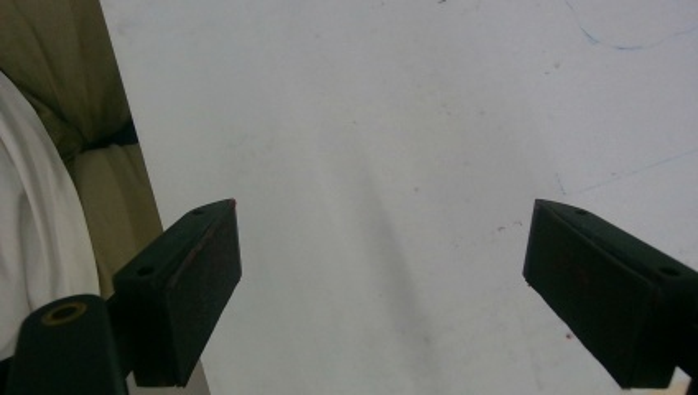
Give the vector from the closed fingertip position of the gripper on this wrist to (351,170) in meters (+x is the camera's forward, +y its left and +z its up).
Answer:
(0.115, 0.007, 0.023)

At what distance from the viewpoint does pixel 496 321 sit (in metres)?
0.213

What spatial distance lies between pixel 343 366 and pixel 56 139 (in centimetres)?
35.7

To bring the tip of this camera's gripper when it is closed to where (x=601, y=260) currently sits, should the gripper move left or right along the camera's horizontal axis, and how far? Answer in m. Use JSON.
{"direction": "right", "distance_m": 0.044}

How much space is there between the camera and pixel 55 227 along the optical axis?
1.012 ft

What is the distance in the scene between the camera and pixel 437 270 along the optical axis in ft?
0.715

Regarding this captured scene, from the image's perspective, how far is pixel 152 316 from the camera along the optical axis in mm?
64

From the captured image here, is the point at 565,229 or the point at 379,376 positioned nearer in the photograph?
the point at 565,229

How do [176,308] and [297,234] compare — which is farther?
[297,234]

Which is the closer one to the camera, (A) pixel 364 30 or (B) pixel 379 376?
(B) pixel 379 376

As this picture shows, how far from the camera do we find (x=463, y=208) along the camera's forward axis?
0.221 metres

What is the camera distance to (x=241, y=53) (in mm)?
241

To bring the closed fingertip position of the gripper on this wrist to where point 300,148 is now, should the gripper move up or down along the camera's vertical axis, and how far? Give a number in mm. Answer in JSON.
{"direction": "up", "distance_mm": 38}

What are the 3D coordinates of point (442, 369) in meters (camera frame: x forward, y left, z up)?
(0.212, -0.056, -0.103)

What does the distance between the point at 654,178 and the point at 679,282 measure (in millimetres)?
202

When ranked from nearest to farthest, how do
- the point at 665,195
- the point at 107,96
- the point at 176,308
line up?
the point at 176,308, the point at 665,195, the point at 107,96

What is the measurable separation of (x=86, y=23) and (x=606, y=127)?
1.590 ft

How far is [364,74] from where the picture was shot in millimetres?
233

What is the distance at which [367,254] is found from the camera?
8.73 inches

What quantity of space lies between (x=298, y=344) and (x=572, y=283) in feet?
0.571

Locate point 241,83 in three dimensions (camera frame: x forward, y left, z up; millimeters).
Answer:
(239, 72, 76)

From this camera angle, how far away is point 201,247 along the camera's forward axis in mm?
77

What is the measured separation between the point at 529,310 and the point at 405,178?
0.108 meters

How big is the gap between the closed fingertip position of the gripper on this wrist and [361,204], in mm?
113

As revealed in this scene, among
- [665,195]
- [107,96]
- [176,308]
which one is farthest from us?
[107,96]

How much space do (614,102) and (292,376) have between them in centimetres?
26.1

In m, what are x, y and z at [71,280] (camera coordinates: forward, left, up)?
(0.311, 0.242, -0.073)
